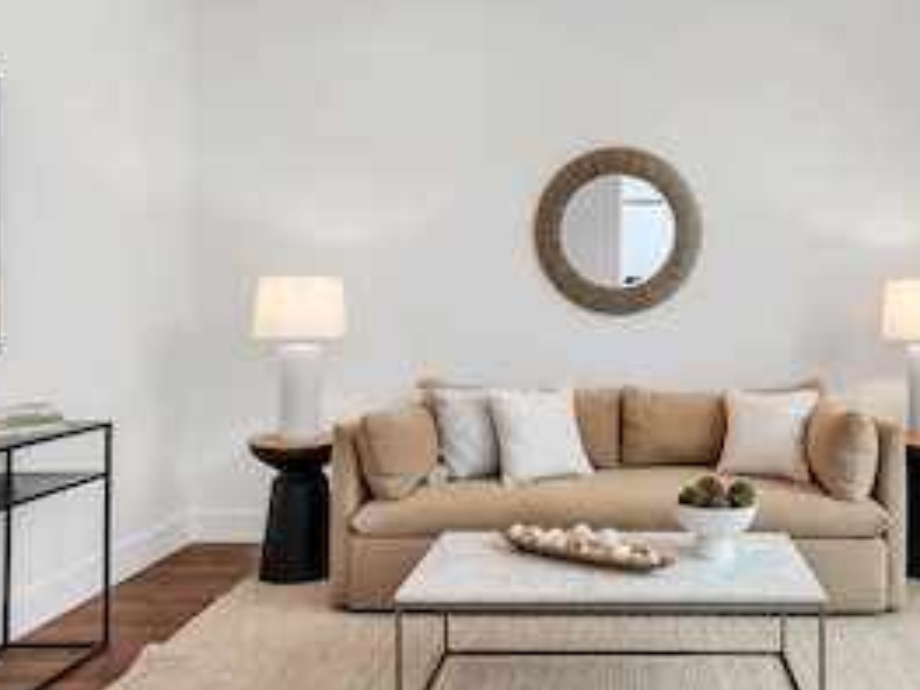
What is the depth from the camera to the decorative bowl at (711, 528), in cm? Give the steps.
Edges: (675, 509), (757, 509)
True size across the view ~ 24.6 cm
Size in the image = 757 - 675 = 82 px
Focal length ~ 1090 px
Distance = focal length * true size / size in the image = 1090 * 24.6 / 82 = 327.0 cm
